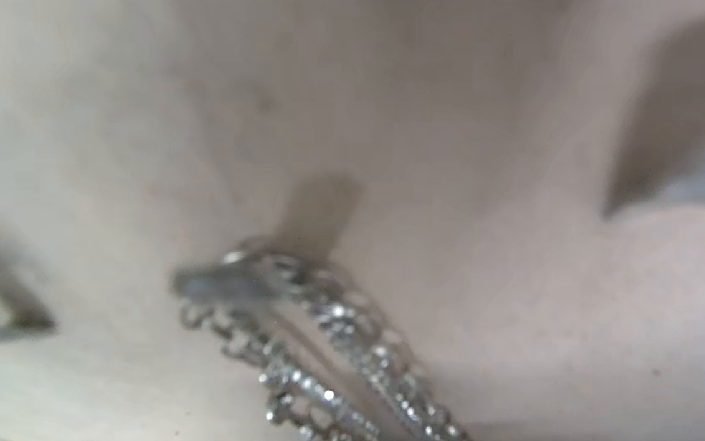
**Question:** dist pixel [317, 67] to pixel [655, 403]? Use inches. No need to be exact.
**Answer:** 3

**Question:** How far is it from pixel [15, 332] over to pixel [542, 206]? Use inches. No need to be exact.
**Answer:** 4

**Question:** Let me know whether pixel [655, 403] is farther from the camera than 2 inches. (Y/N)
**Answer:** Y

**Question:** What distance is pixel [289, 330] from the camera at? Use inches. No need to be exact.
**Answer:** 3

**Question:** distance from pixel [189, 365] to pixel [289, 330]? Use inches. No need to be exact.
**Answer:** 1

